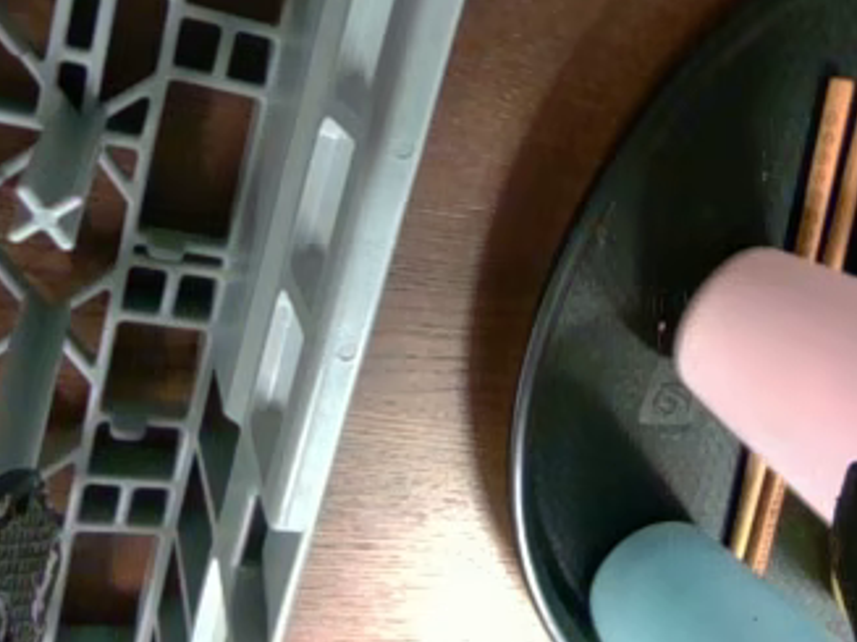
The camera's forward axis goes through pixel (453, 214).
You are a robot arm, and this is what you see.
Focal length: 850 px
how far away is the pink cup from the gripper's fingertips in x, y and z? use centimeters and camera axes x right, y down, z forward, measuring from the fingertips.
(10.8, 1.0, 14.5)

